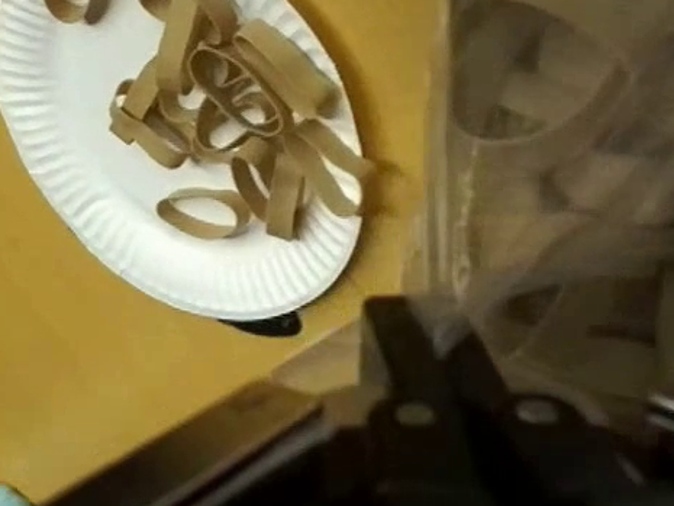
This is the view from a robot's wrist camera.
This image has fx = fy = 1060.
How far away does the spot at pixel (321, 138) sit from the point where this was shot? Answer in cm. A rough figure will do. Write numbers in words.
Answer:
Forty-seven centimetres
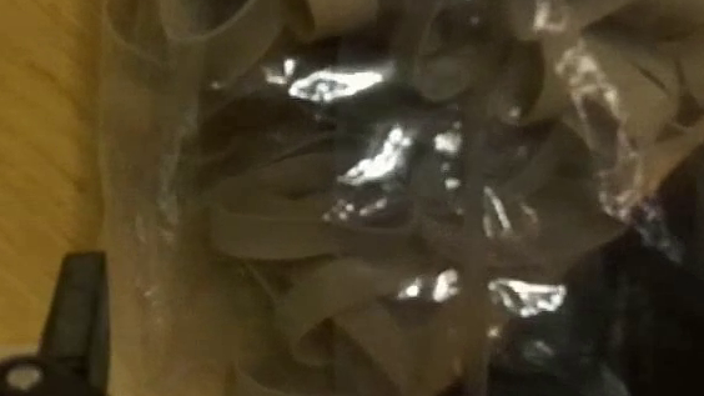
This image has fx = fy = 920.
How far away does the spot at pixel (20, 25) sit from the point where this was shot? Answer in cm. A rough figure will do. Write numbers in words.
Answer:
Twenty-two centimetres
